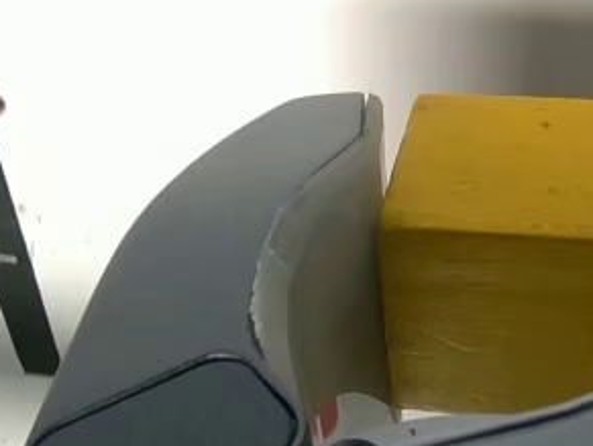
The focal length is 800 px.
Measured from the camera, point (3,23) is 0.263 meters away.
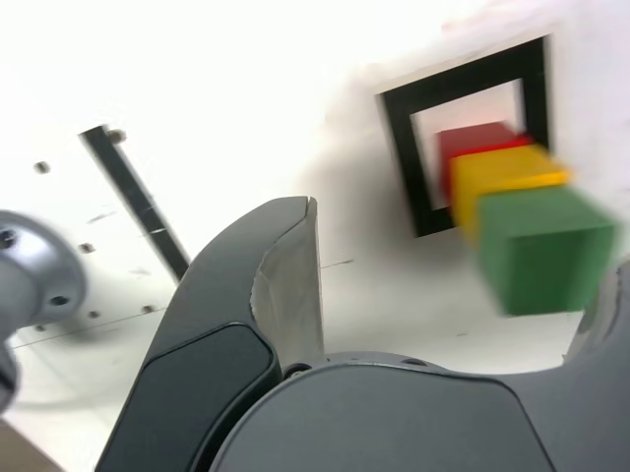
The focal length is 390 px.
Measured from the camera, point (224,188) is 0.267 meters away.
